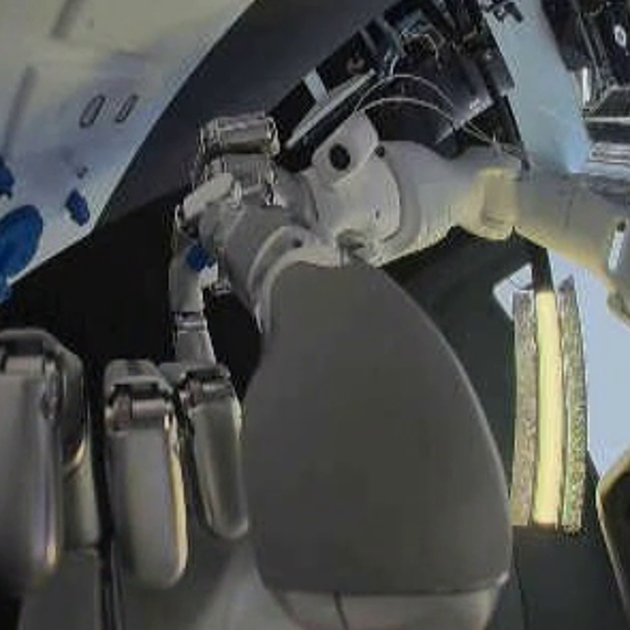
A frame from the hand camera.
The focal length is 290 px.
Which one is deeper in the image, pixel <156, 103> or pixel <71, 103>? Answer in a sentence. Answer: It's pixel <156, 103>.
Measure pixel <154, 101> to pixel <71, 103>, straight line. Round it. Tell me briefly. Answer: About 10 centimetres apart.
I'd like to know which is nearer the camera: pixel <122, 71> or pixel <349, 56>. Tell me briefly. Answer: Pixel <122, 71>.
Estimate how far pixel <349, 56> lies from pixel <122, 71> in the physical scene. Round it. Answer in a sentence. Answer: I'd say 153 centimetres.
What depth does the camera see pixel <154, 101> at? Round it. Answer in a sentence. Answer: The depth is 20 centimetres.
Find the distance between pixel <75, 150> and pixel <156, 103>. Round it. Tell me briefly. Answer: Best guess: 9 centimetres.
